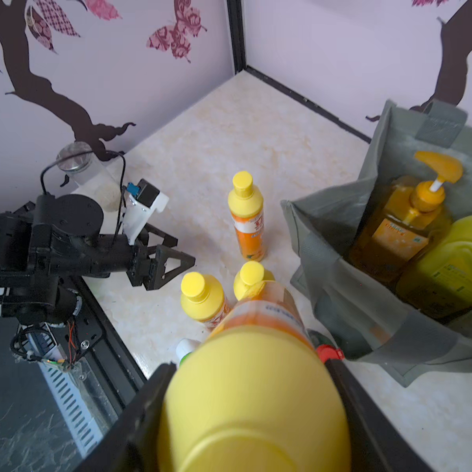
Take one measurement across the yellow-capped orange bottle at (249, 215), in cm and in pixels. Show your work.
Physical size ≈ 4.8 cm
Endpoints: (232, 216), (263, 215)
Apparent size = √((263 - 232)² + (216 - 215)²) = 31 px
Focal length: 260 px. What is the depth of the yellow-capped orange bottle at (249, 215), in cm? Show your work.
Depth = focal length × physical size / apparent size = 260 × 4.8 / 31 = 40.3 cm
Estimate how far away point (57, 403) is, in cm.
46.7
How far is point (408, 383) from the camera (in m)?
0.44
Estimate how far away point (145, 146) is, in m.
0.74
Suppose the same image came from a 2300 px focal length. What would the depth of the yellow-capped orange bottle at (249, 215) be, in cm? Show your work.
Depth = focal length × physical size / apparent size = 2300 × 4.8 / 31 = 356.1 cm
